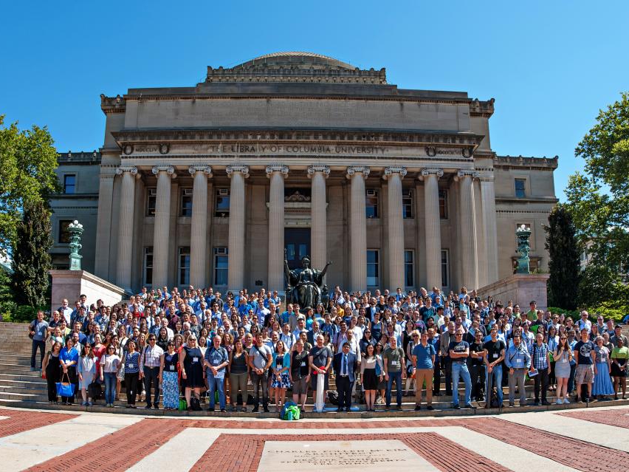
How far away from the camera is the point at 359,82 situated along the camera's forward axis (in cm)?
4302

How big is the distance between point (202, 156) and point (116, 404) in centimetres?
2289

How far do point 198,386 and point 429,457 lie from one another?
22.4ft

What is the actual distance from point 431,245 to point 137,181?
19.1m

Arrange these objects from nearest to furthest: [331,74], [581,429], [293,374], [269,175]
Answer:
[581,429], [293,374], [269,175], [331,74]

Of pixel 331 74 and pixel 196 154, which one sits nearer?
pixel 196 154

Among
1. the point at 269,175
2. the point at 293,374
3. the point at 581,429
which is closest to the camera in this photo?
the point at 581,429

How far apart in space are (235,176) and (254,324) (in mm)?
19373

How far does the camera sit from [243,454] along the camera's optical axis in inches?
360

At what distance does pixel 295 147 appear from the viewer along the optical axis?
35.5 m

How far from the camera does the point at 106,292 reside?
3028 centimetres

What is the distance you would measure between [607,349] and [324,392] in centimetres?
773

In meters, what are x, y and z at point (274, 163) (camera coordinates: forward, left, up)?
(35.20, 2.50, 4.49)

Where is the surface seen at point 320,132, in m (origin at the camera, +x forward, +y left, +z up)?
(35.08, -0.34, 6.38)

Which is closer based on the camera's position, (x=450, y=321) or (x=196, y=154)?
(x=450, y=321)

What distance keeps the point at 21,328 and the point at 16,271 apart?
12.2 m

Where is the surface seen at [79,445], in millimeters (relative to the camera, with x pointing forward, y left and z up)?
(9733, 4063, -3609)

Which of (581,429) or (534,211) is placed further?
(534,211)

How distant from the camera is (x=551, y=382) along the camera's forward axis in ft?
53.2

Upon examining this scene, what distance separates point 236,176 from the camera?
35027 mm

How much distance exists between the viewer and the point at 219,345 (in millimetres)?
13905

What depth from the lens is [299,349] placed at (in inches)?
543

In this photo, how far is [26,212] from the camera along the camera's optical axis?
34.9m
